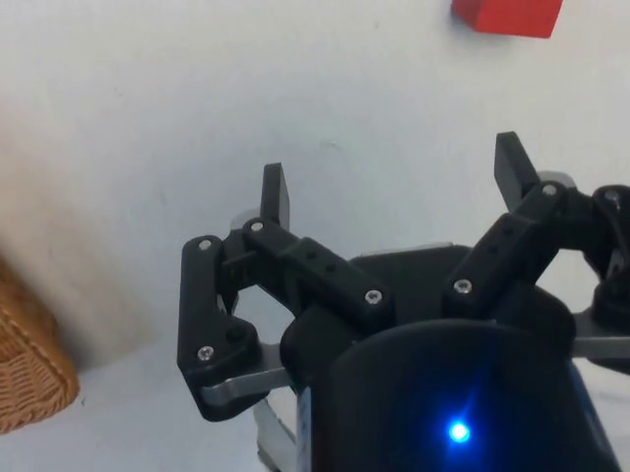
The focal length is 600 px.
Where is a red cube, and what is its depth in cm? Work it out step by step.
Pixel: (509, 16)
Endpoints: (459, 19), (556, 19)
Apparent span = 556 - 459 = 97 px
True span: about 5.7 cm
Distance = focal length * true span / apparent span = 600 * 5.7 / 97 = 35.3 cm
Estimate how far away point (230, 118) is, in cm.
42.1
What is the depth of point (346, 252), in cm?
50.2
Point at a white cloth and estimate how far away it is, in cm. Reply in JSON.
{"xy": [178, 98], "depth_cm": 40.8}
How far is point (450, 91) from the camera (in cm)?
43.1
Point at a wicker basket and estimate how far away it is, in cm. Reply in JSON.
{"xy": [30, 369], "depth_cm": 49.8}
